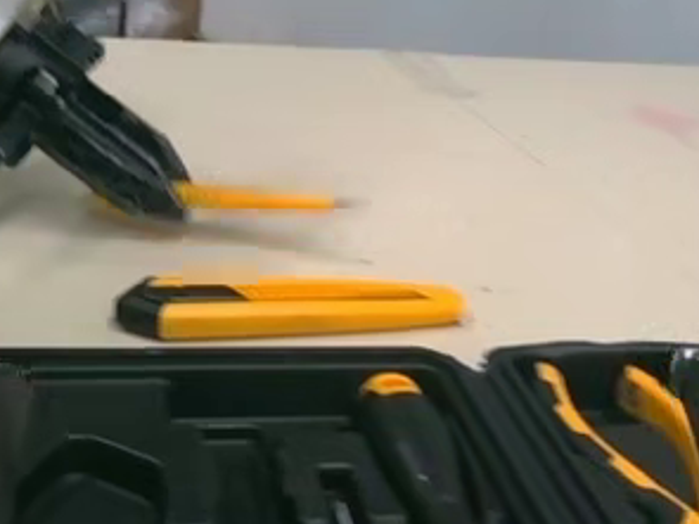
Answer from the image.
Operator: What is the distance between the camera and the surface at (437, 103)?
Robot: As far as I can tell, the surface at (437, 103) is 69.6cm from the camera.
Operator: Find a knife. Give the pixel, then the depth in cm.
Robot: (295, 307), 36.4cm
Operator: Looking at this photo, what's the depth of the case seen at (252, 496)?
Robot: The image puts the case seen at (252, 496) at a depth of 26.0cm.
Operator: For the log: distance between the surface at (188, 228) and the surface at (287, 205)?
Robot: The distance separating the surface at (188, 228) and the surface at (287, 205) is roughly 4.9cm.
